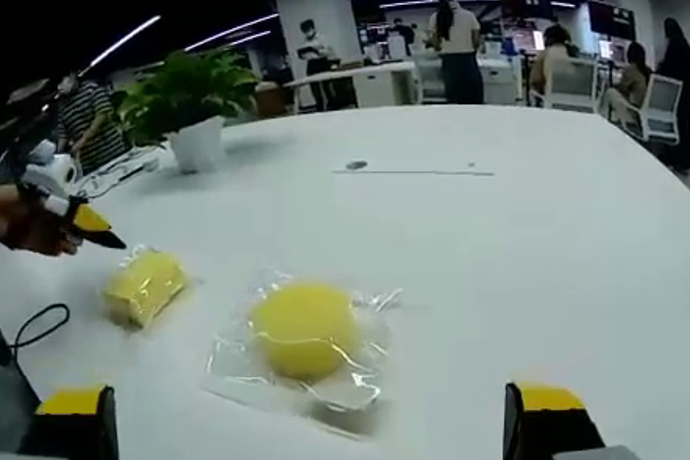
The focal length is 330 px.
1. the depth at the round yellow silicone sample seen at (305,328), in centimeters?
23.7
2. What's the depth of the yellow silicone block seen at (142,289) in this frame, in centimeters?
32.8
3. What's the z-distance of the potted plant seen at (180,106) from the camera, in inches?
27.8
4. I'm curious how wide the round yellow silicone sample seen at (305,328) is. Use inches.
2.9
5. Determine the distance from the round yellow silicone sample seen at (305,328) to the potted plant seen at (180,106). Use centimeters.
69.1
